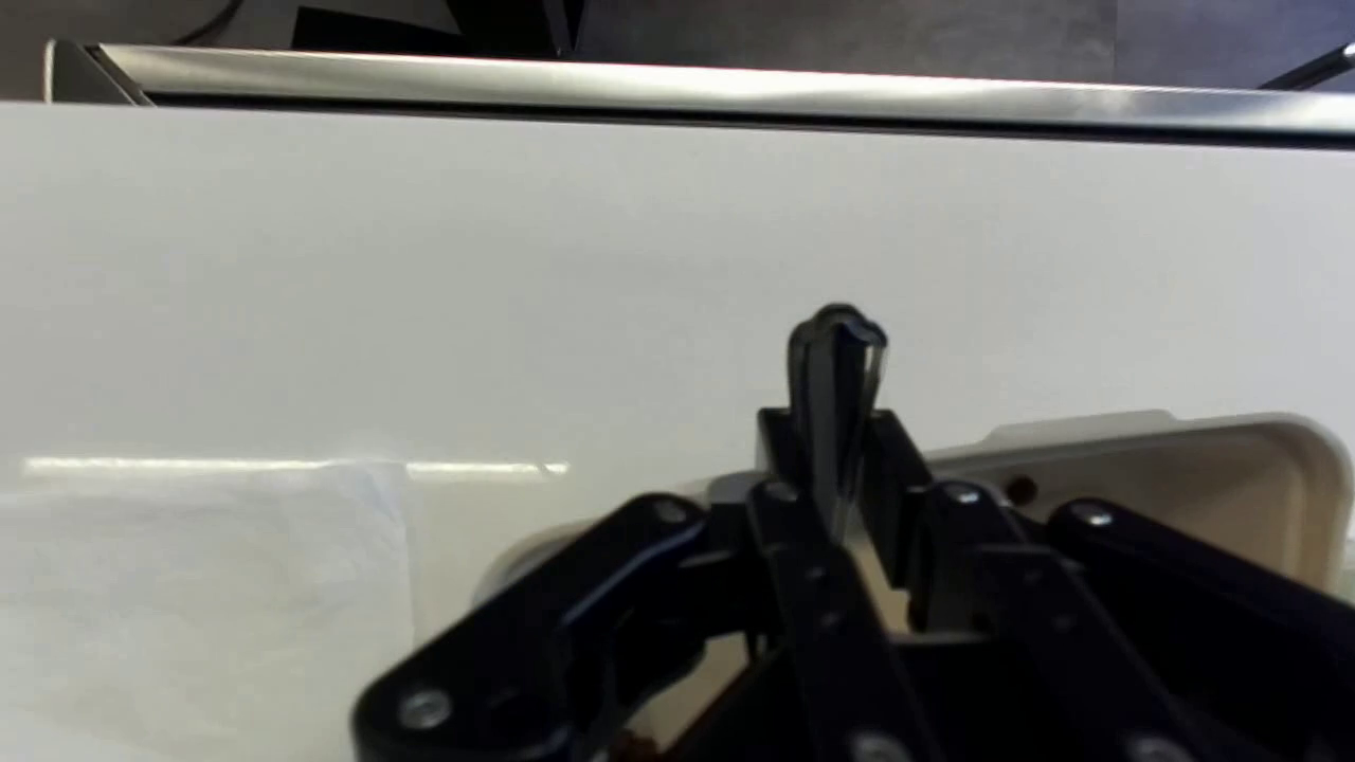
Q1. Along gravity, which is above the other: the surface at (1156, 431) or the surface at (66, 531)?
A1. the surface at (1156, 431)

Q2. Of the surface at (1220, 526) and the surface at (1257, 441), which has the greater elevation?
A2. the surface at (1257, 441)

